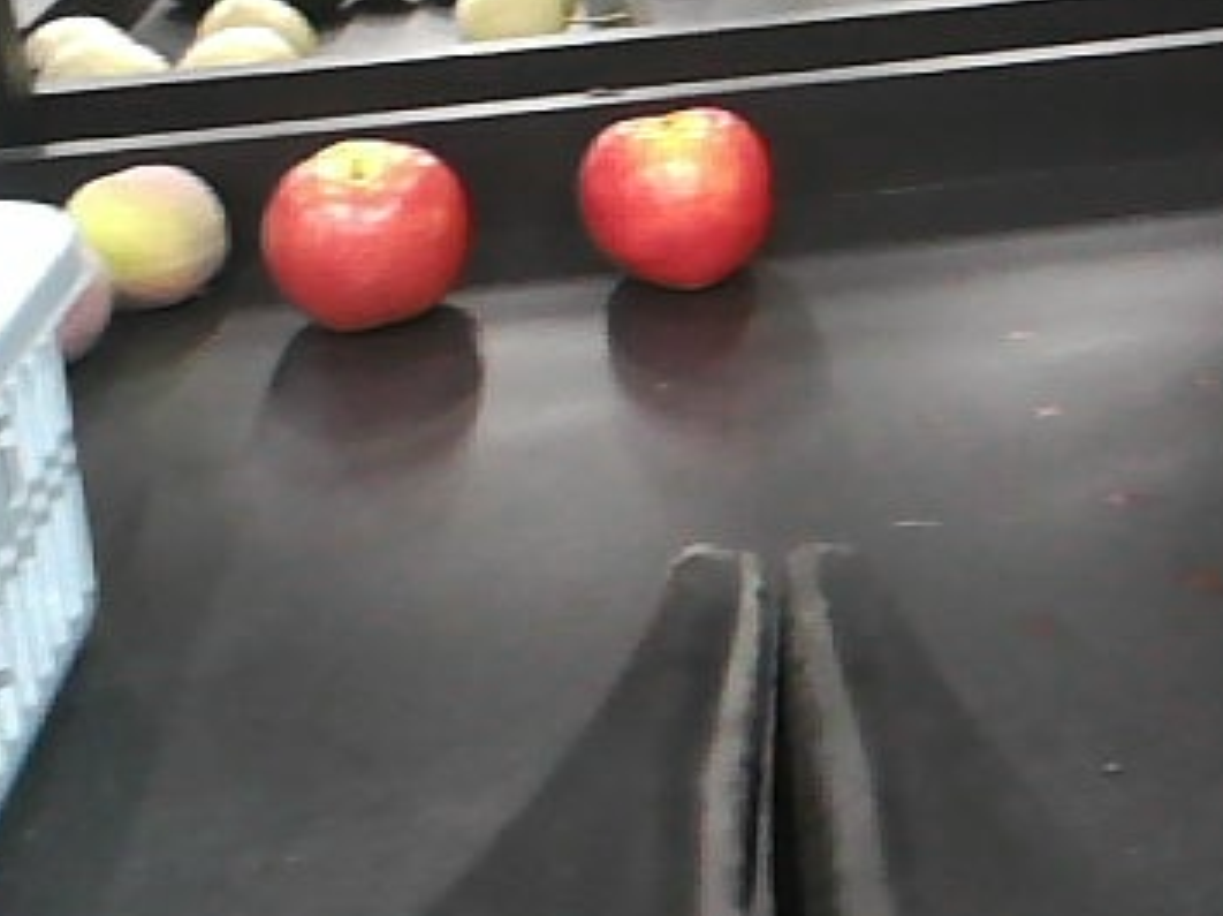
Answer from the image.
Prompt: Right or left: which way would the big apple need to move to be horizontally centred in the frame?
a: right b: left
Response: a

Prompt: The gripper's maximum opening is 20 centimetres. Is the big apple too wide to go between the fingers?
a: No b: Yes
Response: a

